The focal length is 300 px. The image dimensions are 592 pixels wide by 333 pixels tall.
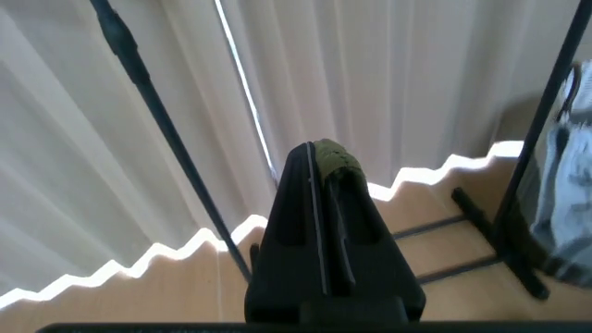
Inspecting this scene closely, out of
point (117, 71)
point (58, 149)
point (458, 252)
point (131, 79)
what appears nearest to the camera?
point (131, 79)

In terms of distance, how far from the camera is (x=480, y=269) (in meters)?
0.848

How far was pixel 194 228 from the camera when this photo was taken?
3.397 ft

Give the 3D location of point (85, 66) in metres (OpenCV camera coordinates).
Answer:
(-0.442, -0.217, 0.641)

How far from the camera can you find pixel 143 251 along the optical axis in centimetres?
105.4

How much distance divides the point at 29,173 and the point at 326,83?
799 mm

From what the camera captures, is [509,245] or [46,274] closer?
[509,245]

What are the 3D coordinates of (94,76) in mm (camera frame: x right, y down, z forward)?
(-433, -200, 658)

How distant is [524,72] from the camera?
34.98 inches

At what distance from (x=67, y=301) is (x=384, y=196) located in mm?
1149

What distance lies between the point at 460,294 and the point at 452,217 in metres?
0.255

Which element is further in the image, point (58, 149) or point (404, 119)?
point (404, 119)

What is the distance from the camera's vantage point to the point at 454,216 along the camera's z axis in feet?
3.231

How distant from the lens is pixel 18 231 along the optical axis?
35.00 inches

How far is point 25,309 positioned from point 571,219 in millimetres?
1521

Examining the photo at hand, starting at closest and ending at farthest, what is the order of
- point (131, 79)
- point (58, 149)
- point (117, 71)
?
point (131, 79) < point (117, 71) < point (58, 149)

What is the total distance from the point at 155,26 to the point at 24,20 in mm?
227

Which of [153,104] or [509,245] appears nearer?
[153,104]

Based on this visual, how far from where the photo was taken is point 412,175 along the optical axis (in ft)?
3.626

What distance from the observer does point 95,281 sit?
1047 millimetres

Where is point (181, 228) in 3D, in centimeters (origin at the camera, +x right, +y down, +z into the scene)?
(-37.4, 20.5, 101.9)

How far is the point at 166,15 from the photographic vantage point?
2.100ft

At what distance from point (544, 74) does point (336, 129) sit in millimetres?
669
